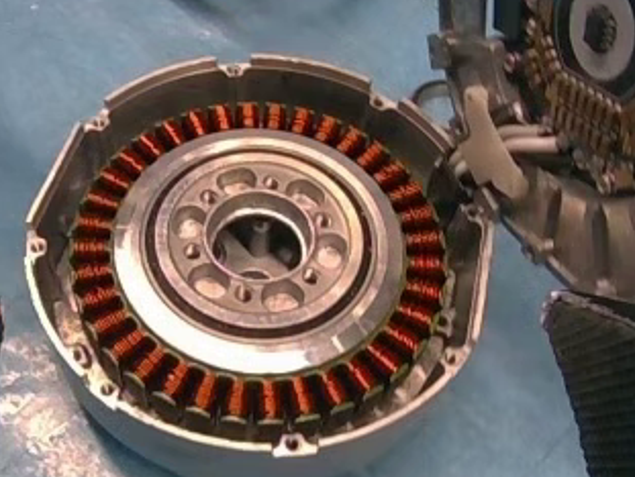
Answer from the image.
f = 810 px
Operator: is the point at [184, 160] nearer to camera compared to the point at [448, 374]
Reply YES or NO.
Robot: NO
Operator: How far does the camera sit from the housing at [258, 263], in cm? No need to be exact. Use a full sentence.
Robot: Measured from the camera, the housing at [258, 263] is 18 cm away.
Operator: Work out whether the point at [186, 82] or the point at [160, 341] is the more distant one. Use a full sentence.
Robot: Of the pair the point at [186, 82] and the point at [160, 341], the one farther out is the point at [186, 82].
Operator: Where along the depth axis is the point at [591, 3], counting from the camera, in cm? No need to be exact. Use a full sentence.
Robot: From the lens, the point at [591, 3] is about 14 cm away.
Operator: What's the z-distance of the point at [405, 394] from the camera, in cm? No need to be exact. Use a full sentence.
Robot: From the viewpoint of this photo, the point at [405, 394] is 17 cm away.
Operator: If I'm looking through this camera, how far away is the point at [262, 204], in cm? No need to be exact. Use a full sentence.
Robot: The camera sees the point at [262, 204] at a depth of 18 cm.
